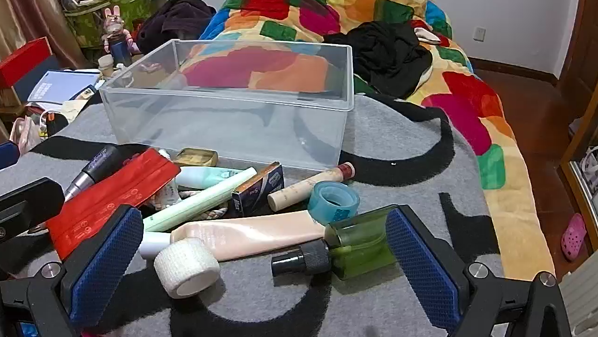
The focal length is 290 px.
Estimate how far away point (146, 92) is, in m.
0.264
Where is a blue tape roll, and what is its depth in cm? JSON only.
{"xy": [334, 199], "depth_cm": 21.9}
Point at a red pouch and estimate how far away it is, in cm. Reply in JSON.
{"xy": [103, 206], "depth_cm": 19.8}
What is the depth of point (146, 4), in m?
1.738
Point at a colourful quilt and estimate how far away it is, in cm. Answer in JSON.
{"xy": [362, 3], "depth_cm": 84.4}
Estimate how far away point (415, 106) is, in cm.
32.6
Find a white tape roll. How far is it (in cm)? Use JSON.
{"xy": [185, 267], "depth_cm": 14.8}
